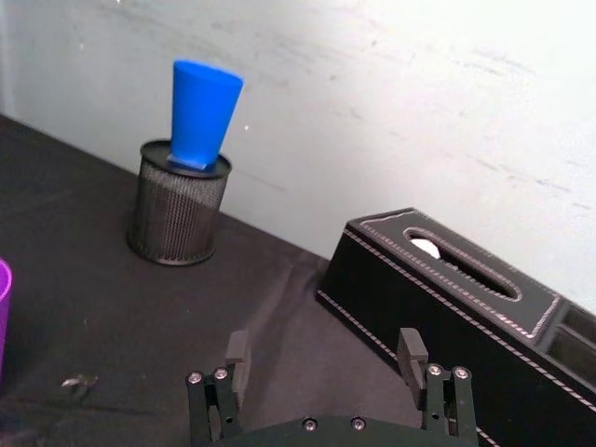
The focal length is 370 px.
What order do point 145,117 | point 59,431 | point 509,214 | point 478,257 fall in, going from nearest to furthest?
1. point 59,431
2. point 478,257
3. point 509,214
4. point 145,117

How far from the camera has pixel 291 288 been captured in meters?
0.38

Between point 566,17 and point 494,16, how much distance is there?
0.09 m

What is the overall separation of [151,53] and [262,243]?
20.47 inches

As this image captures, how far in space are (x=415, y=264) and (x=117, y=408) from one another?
0.23 metres

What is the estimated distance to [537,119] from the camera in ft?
1.79

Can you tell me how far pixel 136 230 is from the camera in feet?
1.15

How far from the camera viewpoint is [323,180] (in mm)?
693

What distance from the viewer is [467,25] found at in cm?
53.3

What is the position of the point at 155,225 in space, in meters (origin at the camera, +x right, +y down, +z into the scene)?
(-0.131, 0.002, 0.337)

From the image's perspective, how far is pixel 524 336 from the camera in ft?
0.84

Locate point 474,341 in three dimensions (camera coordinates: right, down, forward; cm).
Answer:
(13.2, 8.7, 27.1)

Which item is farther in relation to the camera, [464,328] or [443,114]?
[443,114]

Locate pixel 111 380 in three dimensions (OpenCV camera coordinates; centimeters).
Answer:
(-12.1, 10.2, 23.6)

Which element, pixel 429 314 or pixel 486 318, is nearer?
pixel 486 318

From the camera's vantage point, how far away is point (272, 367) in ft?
0.93

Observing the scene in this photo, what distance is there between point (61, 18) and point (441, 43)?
2.489 feet

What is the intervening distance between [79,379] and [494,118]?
613 millimetres

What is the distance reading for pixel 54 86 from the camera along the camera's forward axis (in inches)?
32.69

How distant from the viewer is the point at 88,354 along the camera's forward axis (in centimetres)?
24.8

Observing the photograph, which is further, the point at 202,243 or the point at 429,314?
the point at 202,243

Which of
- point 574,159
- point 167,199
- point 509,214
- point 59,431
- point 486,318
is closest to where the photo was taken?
point 59,431
